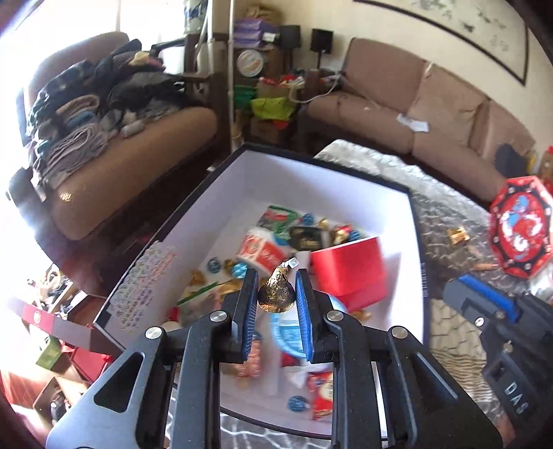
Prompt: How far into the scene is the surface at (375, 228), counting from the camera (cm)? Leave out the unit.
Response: 35.7

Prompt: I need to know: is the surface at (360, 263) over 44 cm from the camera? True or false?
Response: false

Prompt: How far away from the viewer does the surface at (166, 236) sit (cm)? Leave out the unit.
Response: 20.6

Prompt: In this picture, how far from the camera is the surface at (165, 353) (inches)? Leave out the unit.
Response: 2.4

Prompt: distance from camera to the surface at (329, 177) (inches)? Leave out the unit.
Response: 12.9

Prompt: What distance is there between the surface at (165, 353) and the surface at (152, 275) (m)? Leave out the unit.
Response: 0.161

